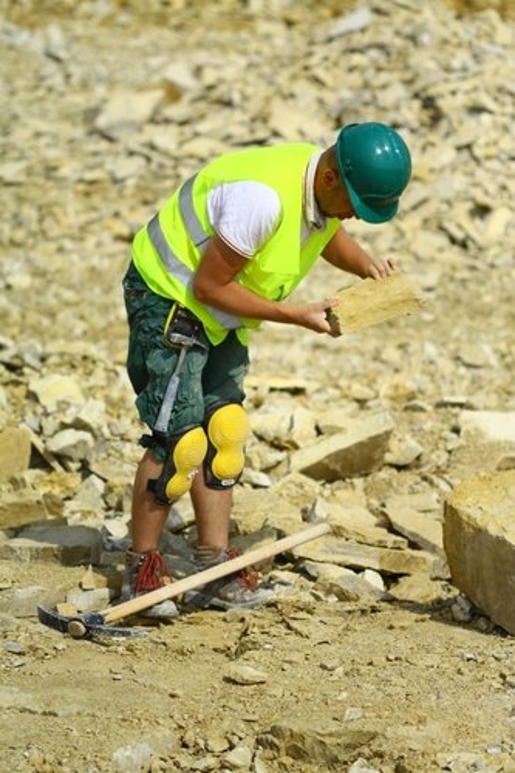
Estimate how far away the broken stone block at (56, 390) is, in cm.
1515.6
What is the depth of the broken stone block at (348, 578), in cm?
1075.8
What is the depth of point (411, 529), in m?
12.047
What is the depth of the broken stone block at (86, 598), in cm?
1004.7
